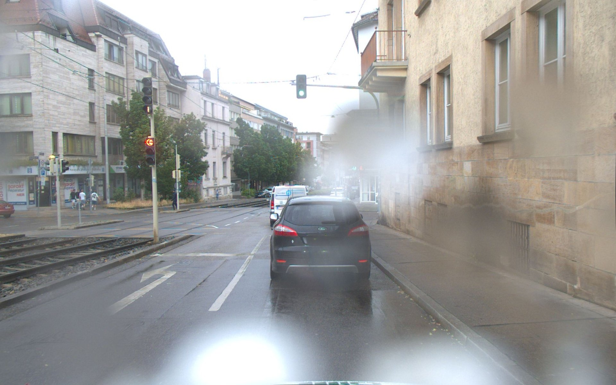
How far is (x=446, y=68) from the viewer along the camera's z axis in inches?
500

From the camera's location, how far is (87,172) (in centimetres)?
4863

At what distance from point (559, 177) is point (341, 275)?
11.6ft

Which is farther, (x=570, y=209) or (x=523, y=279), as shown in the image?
(x=523, y=279)

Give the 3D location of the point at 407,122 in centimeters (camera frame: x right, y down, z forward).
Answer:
(311, -211, 1708)

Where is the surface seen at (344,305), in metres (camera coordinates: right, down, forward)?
(0.50, 1.75, 8.20)

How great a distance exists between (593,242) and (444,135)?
715 cm

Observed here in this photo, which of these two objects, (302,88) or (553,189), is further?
(302,88)

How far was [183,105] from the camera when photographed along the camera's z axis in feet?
230

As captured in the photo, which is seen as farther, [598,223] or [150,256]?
[150,256]

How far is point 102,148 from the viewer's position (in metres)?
53.1

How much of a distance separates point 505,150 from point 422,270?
2.50 meters

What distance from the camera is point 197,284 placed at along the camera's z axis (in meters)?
8.97

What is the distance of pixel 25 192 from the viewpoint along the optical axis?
45.0 m

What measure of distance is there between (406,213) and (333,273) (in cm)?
966

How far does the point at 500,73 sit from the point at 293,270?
526 cm

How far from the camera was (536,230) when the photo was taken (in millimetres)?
7956

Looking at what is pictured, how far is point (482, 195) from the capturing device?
10292 mm

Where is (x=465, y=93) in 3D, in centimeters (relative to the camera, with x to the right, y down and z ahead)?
(330, -198, 1123)

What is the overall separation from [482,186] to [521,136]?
1999 millimetres

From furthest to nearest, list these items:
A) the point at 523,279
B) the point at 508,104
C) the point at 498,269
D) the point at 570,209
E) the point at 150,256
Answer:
the point at 150,256
the point at 508,104
the point at 498,269
the point at 523,279
the point at 570,209

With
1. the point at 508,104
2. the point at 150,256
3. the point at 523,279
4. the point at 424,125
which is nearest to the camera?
the point at 523,279

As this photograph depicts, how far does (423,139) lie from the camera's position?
49.7ft
